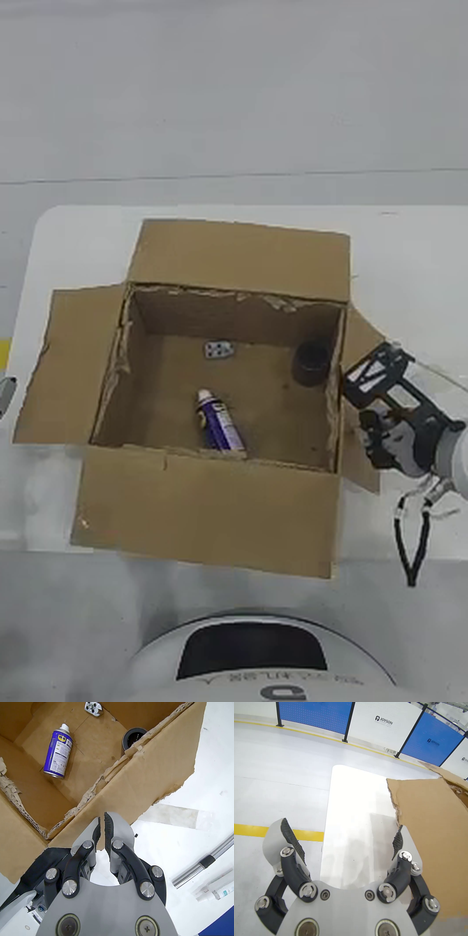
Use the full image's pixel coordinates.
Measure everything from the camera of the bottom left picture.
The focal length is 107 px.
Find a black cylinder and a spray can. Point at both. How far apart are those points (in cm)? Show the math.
Black cylinder: at (131, 738), depth ~ 18.8 cm
Spray can: at (58, 753), depth ~ 22.6 cm
Gap across the image ~ 15.1 cm
Depth gap = 22.6 - 18.8 = 3.8 cm
Distance = sqrt(gap across the image**2 + depth gap**2) = sqrt(15.1**2 + 3.8**2) = 15.6 cm
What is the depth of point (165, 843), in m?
0.269
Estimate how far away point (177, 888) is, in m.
0.262
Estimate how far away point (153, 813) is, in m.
0.262
